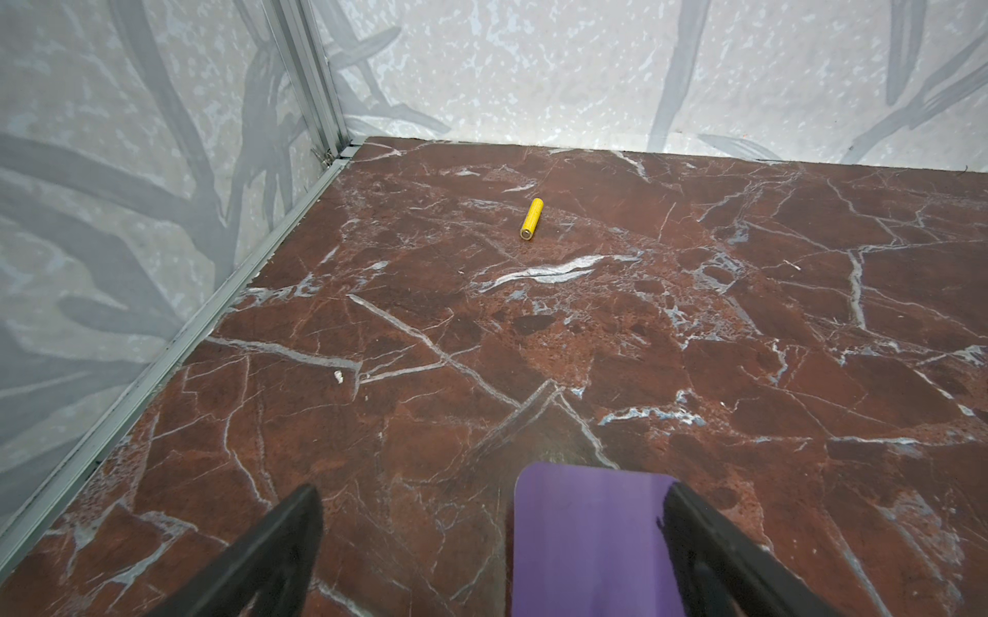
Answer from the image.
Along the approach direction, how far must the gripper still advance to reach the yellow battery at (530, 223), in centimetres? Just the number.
21.7
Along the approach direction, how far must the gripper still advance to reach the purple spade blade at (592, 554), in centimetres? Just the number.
1.5
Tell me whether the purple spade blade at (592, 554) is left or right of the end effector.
right
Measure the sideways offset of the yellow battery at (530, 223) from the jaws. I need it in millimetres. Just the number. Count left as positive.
-34
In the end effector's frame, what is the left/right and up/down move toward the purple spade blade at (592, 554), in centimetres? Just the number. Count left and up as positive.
-3.8, -4.6
